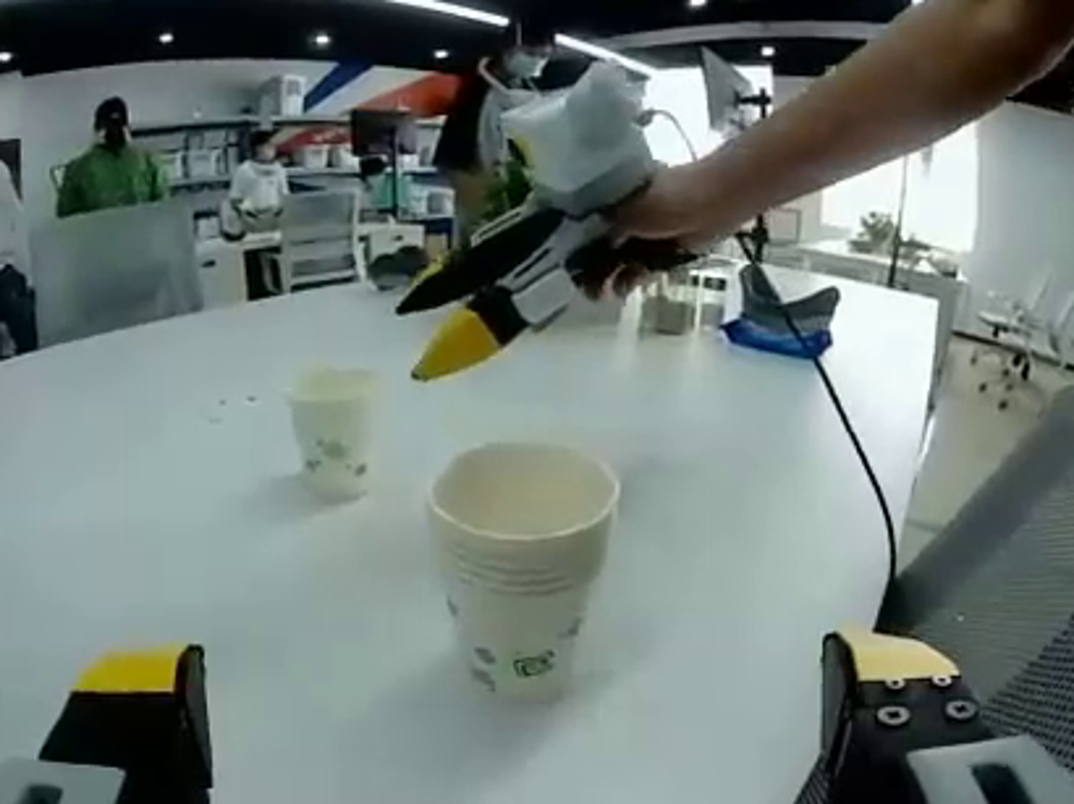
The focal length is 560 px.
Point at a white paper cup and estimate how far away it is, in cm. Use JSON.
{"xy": [519, 509], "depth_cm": 24.0}
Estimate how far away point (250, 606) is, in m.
0.279
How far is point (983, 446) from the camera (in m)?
2.180
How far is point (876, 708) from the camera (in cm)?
6.6
